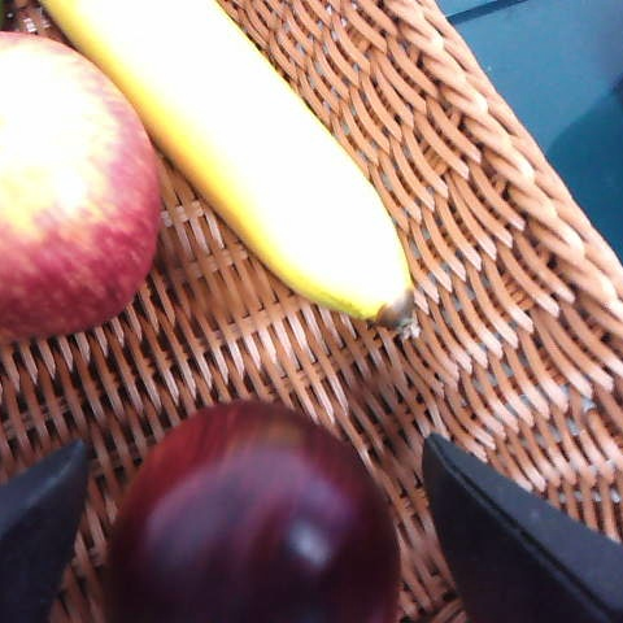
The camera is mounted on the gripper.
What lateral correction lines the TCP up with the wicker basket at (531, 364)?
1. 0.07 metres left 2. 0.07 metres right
2. 0.07 metres right
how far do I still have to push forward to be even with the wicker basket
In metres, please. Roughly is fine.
0.03 metres
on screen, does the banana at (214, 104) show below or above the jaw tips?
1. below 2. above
2. above
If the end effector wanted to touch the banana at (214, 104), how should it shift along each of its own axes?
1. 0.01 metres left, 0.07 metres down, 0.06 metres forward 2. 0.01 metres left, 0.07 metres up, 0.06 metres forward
2. 0.01 metres left, 0.07 metres up, 0.06 metres forward
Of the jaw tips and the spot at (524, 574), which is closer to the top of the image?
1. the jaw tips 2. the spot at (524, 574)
1. the jaw tips
